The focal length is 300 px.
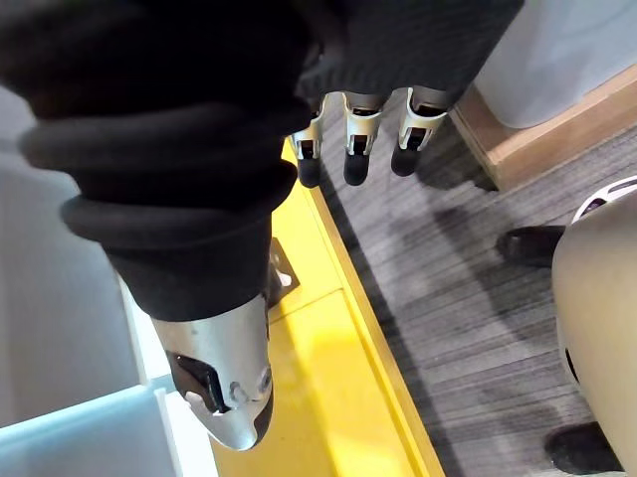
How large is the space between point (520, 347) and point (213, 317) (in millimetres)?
641

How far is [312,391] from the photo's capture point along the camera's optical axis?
1.717 ft

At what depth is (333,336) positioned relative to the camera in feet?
1.67

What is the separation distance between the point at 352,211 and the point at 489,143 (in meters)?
0.38

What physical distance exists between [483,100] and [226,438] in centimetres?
47.1

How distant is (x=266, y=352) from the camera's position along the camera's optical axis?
0.08 meters

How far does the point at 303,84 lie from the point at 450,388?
68.3 cm

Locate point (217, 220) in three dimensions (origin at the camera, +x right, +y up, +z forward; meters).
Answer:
(-0.016, 0.005, 0.052)

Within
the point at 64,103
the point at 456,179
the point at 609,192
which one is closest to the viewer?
the point at 64,103

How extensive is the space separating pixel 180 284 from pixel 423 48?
7.0 centimetres

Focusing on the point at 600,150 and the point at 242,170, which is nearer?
the point at 242,170

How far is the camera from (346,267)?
0.55m

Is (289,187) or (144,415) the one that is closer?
(289,187)

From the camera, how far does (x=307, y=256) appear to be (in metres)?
0.55

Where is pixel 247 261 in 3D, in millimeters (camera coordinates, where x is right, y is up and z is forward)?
(-14, -3, 64)

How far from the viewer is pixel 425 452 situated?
471 millimetres

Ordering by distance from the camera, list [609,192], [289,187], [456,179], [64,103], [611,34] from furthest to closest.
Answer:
[456,179]
[609,192]
[611,34]
[289,187]
[64,103]

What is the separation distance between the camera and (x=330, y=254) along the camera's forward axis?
535mm

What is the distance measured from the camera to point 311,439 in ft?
1.70

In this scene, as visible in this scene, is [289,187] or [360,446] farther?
[360,446]

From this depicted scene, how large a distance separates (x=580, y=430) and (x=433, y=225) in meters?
0.42

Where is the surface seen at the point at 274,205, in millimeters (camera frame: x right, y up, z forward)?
(-8, 9, 61)

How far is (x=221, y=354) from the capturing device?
6.9 cm
